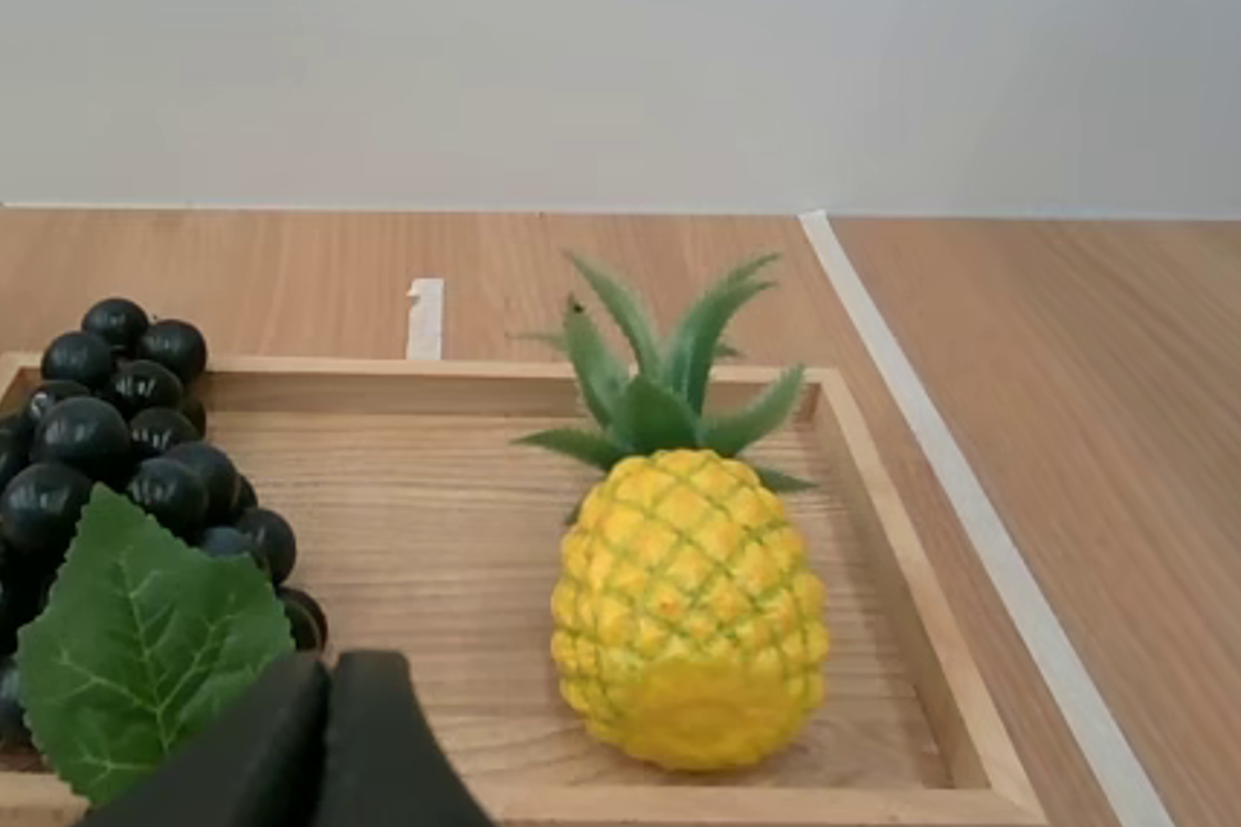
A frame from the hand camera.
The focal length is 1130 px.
| width of the grapes in scene | 2.0 cm. |
| 3D distance between the grapes at (97, 457) and the pineapple at (688, 610) | 13.2 cm. |
| measured depth of the pineapple | 21.6 cm. |
